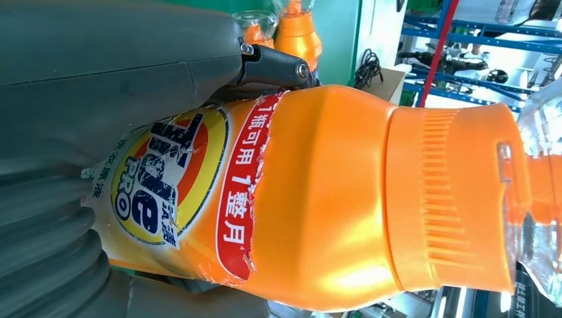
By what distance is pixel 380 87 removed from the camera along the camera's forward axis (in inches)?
34.59

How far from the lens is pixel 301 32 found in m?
0.427
